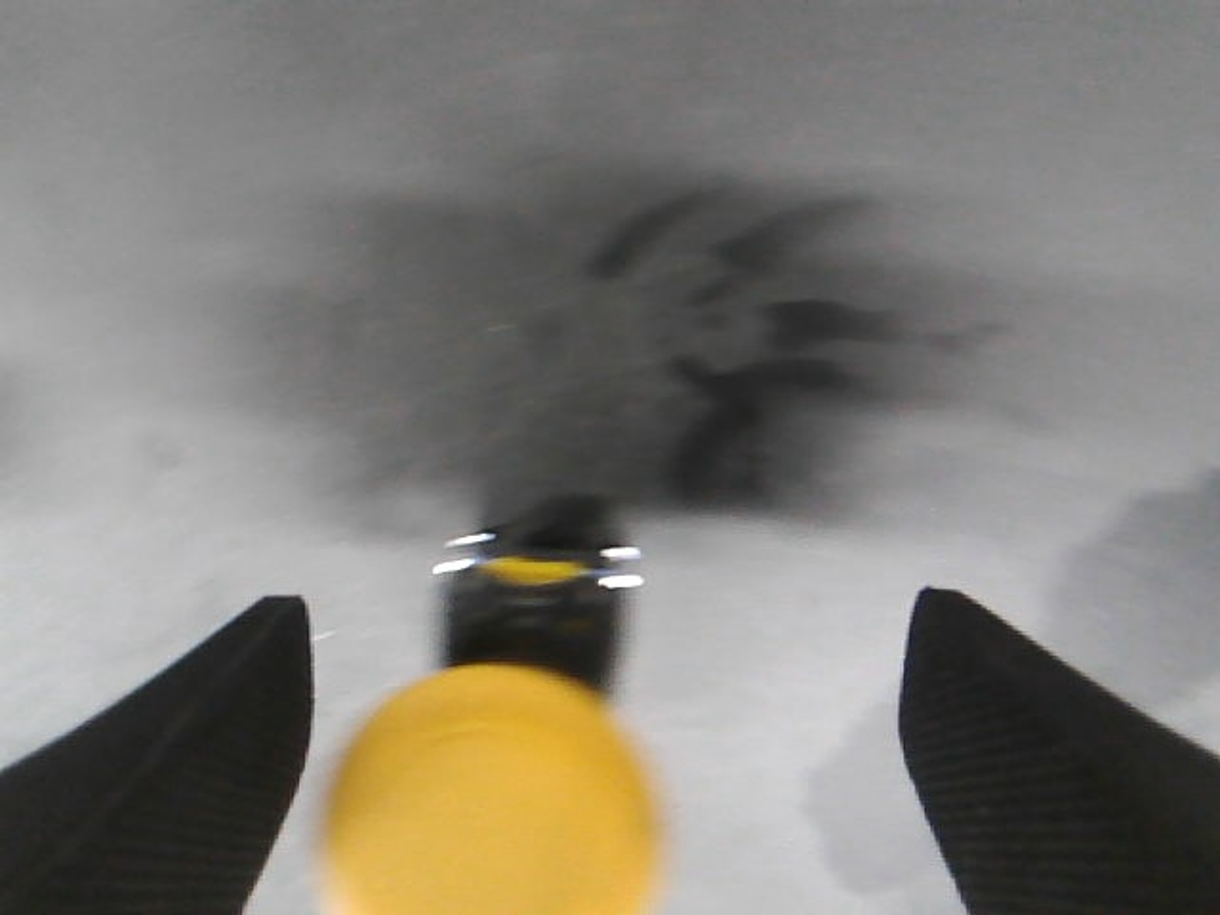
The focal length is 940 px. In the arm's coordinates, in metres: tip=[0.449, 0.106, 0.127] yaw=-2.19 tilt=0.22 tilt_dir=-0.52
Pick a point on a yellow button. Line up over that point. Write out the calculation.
Yellow button: at (492, 795)
Spot straight below the gripper: (601, 663)
Offset right in the picture ≈ -0.011 m
Offset up in the picture ≈ -0.004 m
Picture right, in the arm's axes = (cos(yaw), sin(yaw)) = (cos(-2.19), sin(-2.19)) = (-0.580, -0.814)
Picture up, in the arm's axes = (-sin(yaw), cos(yaw)) = (0.814, -0.580)
Move = offset right × picture right + offset up × picture up = -0.011 × (-0.580, -0.814) + (-0.004) × (0.814, -0.580) = (0.003, 0.011) m
Target = tip + move = (0.449, 0.106) + (0.003, 0.011) = (0.452, 0.117) m
Length of the move = √(0.003² + 0.011²) = 0.011 m
Already lined up (within 0.02 m)? 0.011 < 0.02, so yes
